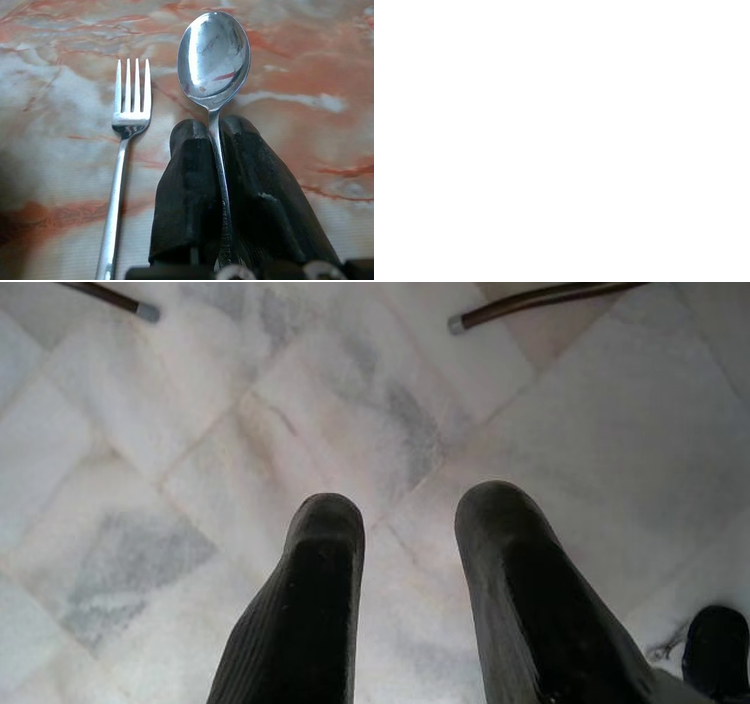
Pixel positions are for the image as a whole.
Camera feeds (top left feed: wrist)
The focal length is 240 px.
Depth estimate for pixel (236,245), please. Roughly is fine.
3 inches
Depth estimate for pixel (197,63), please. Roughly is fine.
5 inches
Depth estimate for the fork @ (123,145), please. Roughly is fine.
5 inches
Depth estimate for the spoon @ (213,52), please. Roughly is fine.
5 inches
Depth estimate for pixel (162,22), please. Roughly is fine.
8 inches
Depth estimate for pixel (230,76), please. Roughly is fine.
5 inches
